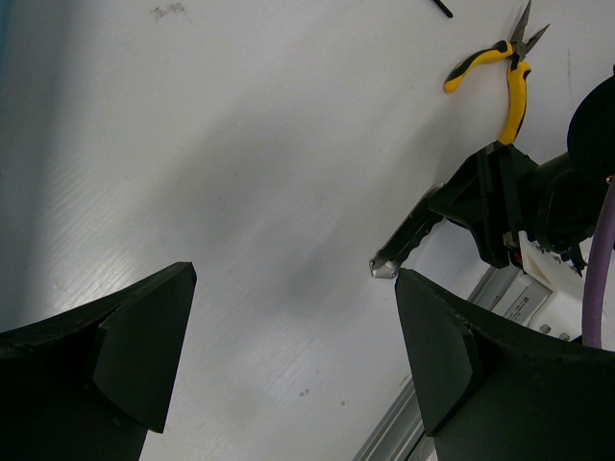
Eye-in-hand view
lens-to-spot at pixel [178, 425] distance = 30 cm
the spot at pixel [439, 319] depth from viewpoint = 10 cm
Euclidean distance the spot at pixel [206, 75] to the spot at pixel [342, 222] = 17 cm
the spot at pixel [206, 75] z distance from camera = 30 cm
sensor-to-spot at pixel [75, 34] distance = 27 cm
the spot at pixel [342, 222] distance to camera = 35 cm
